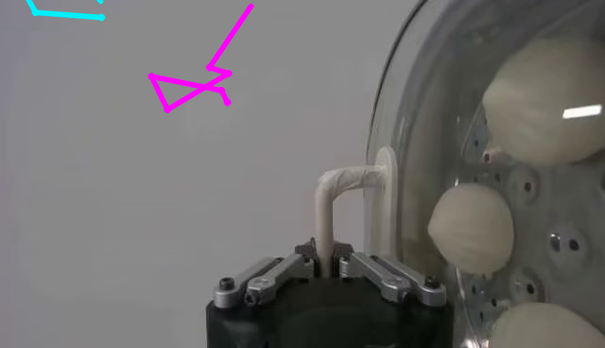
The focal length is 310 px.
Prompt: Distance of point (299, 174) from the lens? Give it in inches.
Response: 17.5 in.

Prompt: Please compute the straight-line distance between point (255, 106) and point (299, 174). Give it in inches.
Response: 4.5 in.

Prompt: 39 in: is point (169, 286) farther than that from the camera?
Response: No.

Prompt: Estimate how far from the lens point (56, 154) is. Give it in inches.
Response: 16.2 in.

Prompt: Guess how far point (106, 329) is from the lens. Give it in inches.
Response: 16.8 in.

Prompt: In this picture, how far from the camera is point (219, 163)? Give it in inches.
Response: 16.9 in.

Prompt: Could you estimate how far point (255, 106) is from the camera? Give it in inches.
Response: 17.4 in.

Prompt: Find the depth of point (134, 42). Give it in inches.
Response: 16.3 in.

